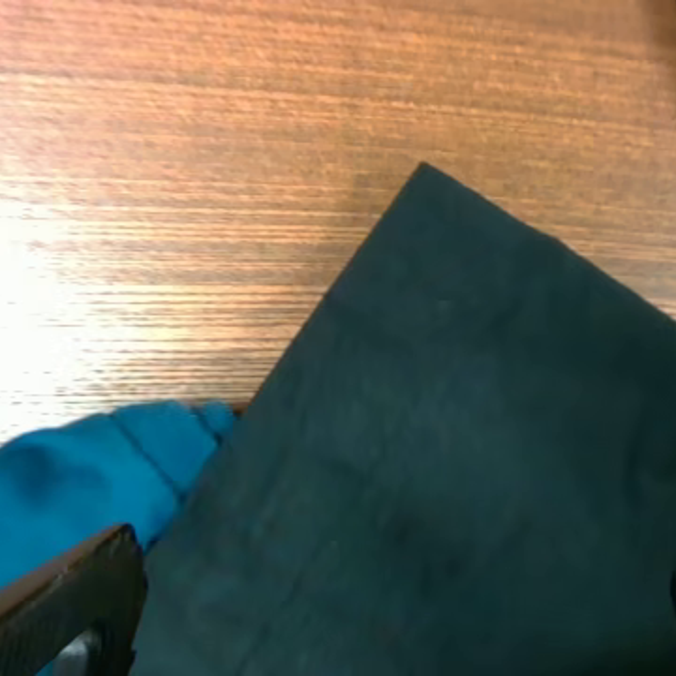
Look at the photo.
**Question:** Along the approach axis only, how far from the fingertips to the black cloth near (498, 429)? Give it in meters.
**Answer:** Roughly 0.103 meters.

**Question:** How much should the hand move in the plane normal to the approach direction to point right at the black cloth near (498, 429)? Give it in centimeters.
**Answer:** Go 2.9 centimeters right and 4.7 centimeters down.

